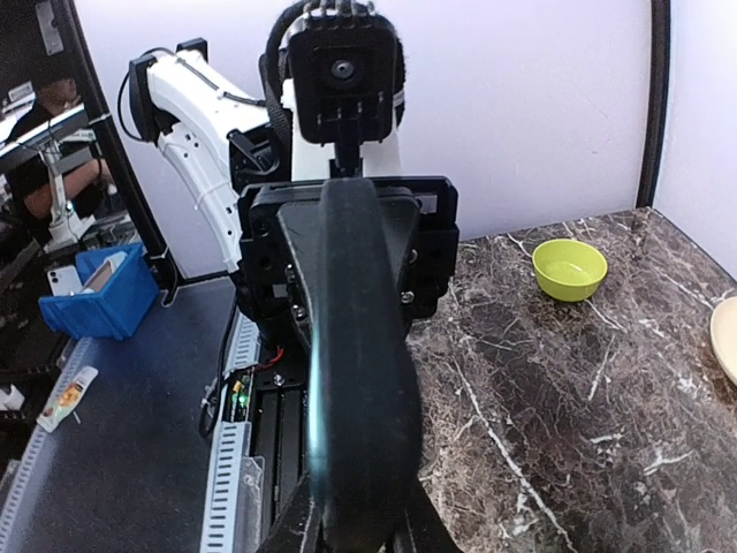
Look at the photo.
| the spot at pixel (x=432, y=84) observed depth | 57.8 centimetres |
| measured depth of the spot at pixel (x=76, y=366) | 58.5 centimetres |
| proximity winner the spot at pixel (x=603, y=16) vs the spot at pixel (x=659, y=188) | the spot at pixel (x=603, y=16) |
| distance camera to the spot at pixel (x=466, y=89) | 58.4 centimetres |
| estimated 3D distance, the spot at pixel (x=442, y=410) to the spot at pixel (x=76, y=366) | 63.2 centimetres |
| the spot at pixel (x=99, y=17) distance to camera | 43.8 centimetres |
